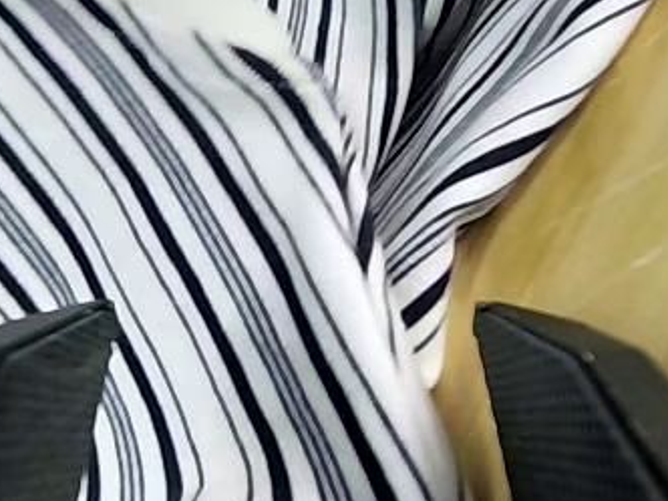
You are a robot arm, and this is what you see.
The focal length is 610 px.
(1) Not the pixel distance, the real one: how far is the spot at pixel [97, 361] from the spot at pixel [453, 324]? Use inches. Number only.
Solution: 2.6
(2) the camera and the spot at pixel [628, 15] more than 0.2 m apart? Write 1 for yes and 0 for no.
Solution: 0
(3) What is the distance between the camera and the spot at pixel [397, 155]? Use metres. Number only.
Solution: 0.140
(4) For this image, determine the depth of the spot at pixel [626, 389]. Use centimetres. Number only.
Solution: 6.9
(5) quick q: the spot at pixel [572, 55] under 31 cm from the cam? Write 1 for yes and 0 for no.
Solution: 1
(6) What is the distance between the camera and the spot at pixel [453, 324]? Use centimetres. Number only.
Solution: 11.9
